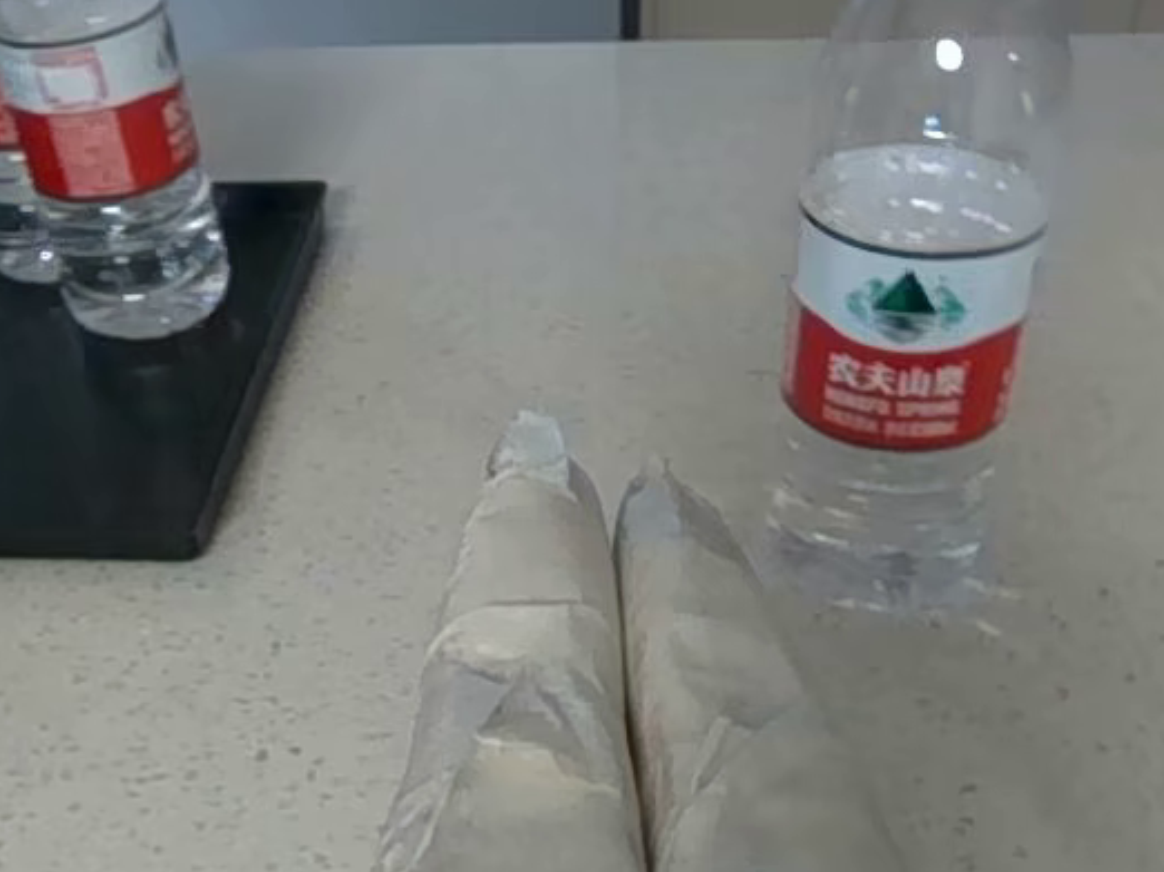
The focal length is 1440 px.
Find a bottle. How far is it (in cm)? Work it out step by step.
Position in the image: (76, 25)
Opposite edges: (5, 95), (174, 45)
Span in pixels = sqrt((174 - 5)^2 + (95 - 45)^2) = 176 px
Real span: about 6.0 cm
Distance = focal length * real span / span in pixels = 1440 * 6.0 / 176 = 49.1 cm
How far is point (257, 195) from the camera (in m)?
0.625
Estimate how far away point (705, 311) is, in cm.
54.6
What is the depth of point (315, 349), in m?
0.540
